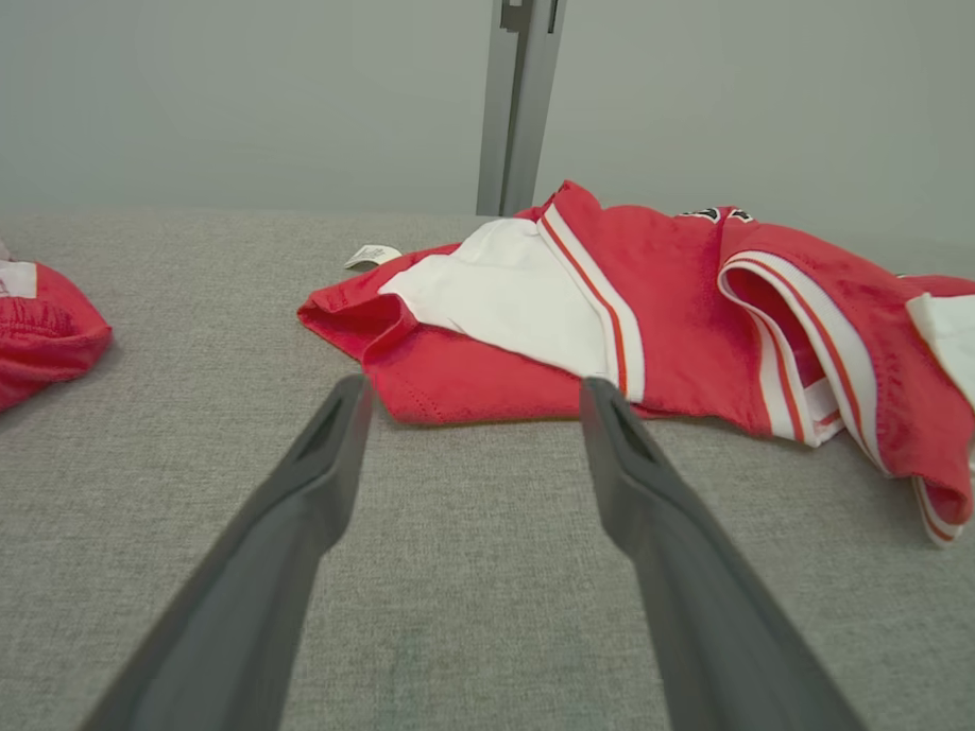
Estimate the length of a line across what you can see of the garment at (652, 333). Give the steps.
Actual size ≈ 26.0 cm
Opposite edges: (374, 270), (972, 407)
Size in pixels = √((972 - 374)² + (407 - 270)²) = 613 px
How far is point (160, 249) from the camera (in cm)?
31.9
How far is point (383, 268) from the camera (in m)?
0.28
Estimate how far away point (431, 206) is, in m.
0.69
